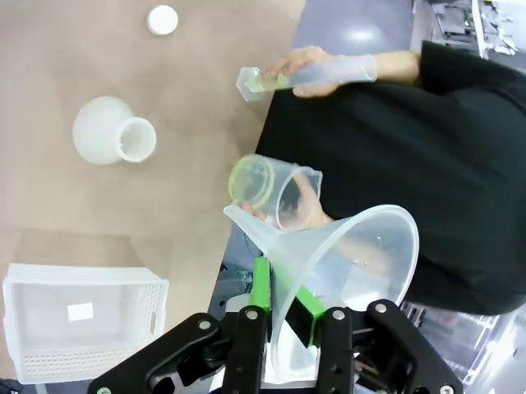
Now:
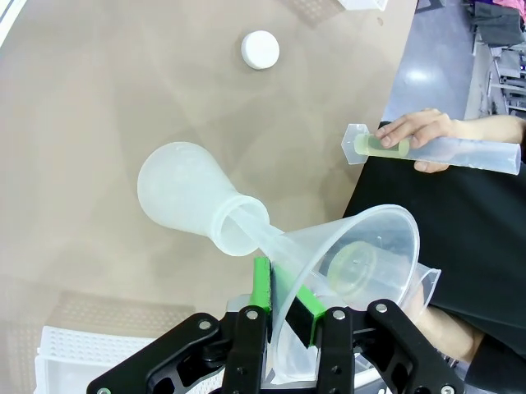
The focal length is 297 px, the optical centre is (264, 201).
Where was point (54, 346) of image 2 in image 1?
[19, 274]
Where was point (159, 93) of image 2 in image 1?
[86, 62]
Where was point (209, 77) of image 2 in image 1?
[123, 45]
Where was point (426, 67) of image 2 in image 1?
[362, 26]
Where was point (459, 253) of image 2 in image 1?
[357, 166]
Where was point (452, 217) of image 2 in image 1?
[347, 136]
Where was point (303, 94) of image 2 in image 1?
[205, 50]
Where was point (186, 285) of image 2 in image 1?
[122, 215]
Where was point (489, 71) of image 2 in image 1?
[431, 28]
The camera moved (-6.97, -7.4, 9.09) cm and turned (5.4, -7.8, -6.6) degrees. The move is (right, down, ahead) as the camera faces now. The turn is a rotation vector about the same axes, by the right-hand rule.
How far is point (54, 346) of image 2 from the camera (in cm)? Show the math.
Match in image 1: (19, 274)
Lens distortion: too large to triangulate
Depth: about 26.1 cm
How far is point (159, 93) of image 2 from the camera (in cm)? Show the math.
Match in image 1: (86, 62)
Lens distortion: too large to triangulate
Depth: about 31.3 cm
